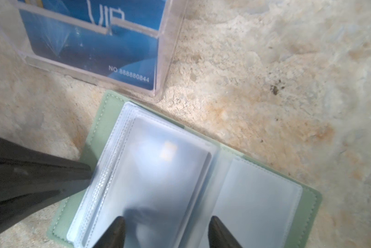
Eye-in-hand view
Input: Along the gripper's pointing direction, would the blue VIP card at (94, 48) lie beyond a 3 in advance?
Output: Nope
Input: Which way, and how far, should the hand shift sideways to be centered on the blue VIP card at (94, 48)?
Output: Maybe 1.5 in to the left.
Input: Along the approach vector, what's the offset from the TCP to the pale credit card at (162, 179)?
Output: About 0.6 in along the axis.
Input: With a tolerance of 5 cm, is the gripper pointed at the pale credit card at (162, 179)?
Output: Yep
